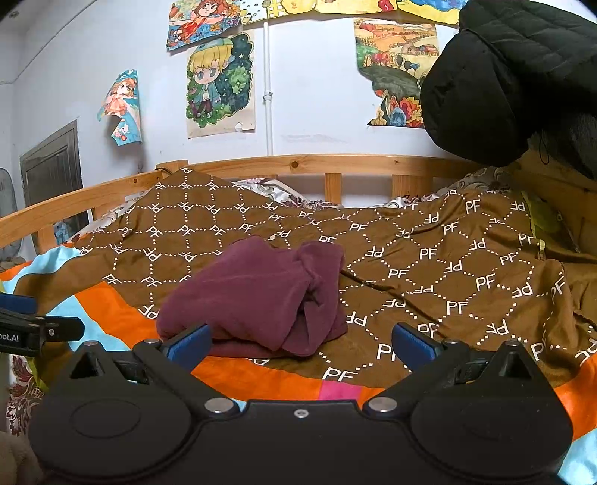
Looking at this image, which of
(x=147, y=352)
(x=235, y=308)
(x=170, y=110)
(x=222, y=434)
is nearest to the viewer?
(x=222, y=434)

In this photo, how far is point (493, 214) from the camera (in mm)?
452

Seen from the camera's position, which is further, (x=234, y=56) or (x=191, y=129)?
(x=191, y=129)

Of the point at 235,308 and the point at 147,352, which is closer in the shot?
the point at 147,352

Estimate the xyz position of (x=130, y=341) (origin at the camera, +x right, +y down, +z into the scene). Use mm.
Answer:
(-235, 116, 314)

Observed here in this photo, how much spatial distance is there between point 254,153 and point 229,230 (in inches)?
13.91

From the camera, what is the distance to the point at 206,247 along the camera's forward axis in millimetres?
568

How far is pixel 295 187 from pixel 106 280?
593 mm

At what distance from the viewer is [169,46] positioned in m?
0.735

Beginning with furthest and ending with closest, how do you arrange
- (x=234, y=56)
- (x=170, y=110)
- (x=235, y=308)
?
(x=170, y=110) → (x=234, y=56) → (x=235, y=308)

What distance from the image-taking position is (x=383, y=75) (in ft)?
2.227

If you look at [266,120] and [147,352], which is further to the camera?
[266,120]

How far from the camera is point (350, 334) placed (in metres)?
0.343

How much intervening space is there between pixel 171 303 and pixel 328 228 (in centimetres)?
36.3

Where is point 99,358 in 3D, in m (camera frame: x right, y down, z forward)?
(-0.061, 0.030, 0.063)

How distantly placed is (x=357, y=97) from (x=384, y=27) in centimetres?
27.1

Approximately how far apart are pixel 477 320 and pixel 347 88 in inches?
28.65

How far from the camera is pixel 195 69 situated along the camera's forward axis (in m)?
0.768

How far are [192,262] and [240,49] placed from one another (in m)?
0.729

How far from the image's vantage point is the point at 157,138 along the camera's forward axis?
0.890 meters

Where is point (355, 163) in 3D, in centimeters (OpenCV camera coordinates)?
(14.6, -26.2, 74.2)

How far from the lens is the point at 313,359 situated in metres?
0.310

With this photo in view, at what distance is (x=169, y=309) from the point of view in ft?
1.013
